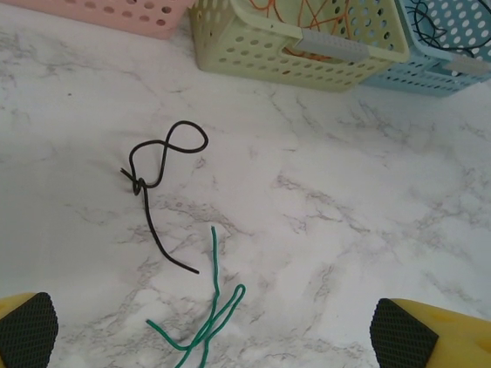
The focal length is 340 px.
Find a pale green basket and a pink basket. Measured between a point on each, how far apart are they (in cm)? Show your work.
Pale green basket: at (242, 43), depth ≈ 28.5 cm
Pink basket: at (151, 17), depth ≈ 28.5 cm
Offset in the image plane ≈ 8.0 cm
Depth offset = 28.5 - 28.5 = 0.0 cm
Straight-line distance = sqrt(offset in the image plane^2 + depth offset^2) = sqrt(8.0^2 + 0.0^2) = 8.0 cm
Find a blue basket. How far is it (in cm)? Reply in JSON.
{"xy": [435, 71], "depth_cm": 41.4}
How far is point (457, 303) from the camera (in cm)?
39.6
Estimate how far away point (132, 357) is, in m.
0.236
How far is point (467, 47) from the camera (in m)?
0.470
